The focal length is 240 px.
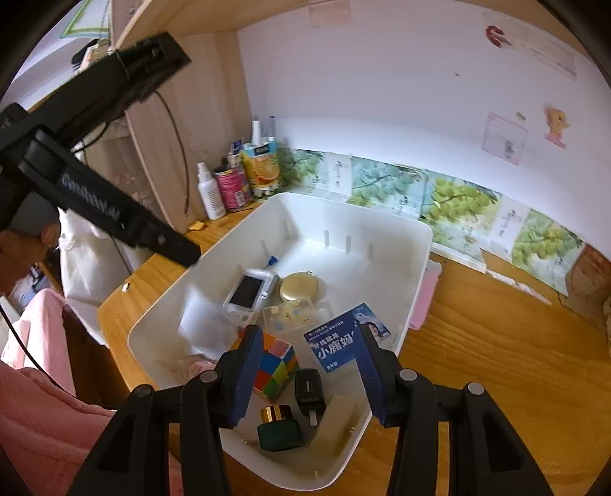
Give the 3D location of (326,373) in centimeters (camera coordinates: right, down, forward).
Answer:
(1.8, 10.9, 22.9)

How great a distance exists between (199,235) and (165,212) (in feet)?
0.309

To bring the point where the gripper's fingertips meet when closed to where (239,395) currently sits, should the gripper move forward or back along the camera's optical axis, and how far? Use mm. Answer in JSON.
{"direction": "back", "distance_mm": 57}

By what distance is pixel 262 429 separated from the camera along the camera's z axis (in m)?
0.169

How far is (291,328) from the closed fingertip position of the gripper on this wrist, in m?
0.131

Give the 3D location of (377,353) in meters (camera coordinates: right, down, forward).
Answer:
(0.027, 0.034, 0.087)

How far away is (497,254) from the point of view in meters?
0.332

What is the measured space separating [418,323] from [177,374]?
0.302 m

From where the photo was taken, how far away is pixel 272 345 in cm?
21.2

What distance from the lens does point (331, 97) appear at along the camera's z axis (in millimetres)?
363

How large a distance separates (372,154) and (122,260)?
23.73 inches

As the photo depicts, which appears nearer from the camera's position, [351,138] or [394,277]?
[394,277]

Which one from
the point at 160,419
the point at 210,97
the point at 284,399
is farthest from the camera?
the point at 210,97

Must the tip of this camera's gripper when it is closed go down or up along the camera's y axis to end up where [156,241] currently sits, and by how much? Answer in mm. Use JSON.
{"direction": "up", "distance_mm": 52}

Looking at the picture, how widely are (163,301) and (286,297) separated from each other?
0.154 m

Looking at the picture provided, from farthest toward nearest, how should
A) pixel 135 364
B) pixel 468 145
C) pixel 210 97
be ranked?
pixel 210 97
pixel 468 145
pixel 135 364

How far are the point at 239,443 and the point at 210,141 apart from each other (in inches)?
21.00

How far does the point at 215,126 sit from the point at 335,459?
0.598m

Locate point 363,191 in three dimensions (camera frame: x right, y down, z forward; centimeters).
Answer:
(11.5, -16.5, 47.1)

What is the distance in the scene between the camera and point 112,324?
30.8 cm

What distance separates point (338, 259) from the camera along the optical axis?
1.190 ft

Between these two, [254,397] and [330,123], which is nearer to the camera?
[254,397]

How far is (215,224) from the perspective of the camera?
48.2cm

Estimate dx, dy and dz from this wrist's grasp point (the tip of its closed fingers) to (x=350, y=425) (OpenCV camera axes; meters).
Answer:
(0.035, 0.099, 0.041)

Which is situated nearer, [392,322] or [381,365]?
[381,365]

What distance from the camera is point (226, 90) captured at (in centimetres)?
39.5

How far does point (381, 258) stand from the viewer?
340mm
